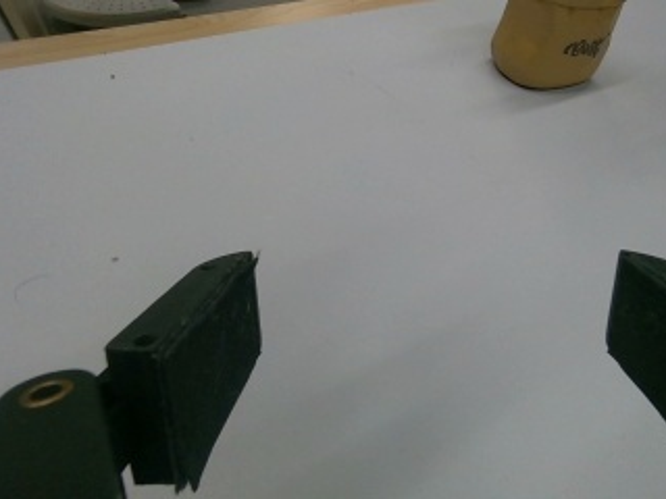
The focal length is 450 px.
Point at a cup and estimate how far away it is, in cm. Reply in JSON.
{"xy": [550, 40], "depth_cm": 30.8}
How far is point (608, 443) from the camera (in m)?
0.165
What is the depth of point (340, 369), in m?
0.178
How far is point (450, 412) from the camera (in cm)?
16.9
